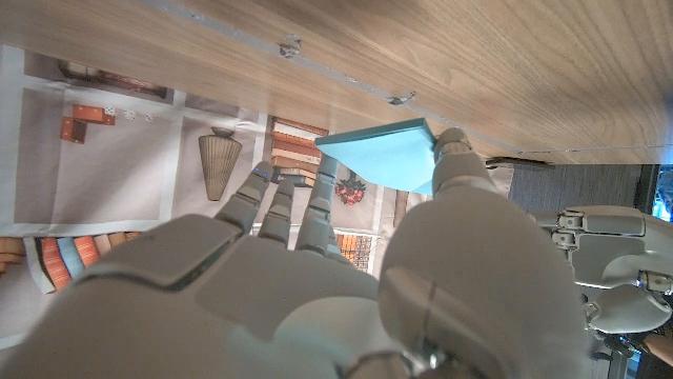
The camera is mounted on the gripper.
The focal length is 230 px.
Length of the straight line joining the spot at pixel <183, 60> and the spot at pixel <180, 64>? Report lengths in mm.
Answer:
19 millimetres
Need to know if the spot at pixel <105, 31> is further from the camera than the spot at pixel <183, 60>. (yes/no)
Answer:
No
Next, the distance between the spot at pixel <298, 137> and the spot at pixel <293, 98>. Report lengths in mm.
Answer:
172 millimetres
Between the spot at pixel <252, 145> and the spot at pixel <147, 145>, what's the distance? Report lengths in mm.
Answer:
176 millimetres
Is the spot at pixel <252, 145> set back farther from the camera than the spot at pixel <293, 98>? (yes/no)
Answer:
Yes
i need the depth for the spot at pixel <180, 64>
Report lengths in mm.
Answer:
303 millimetres
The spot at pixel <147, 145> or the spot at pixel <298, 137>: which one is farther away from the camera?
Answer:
The spot at pixel <298, 137>
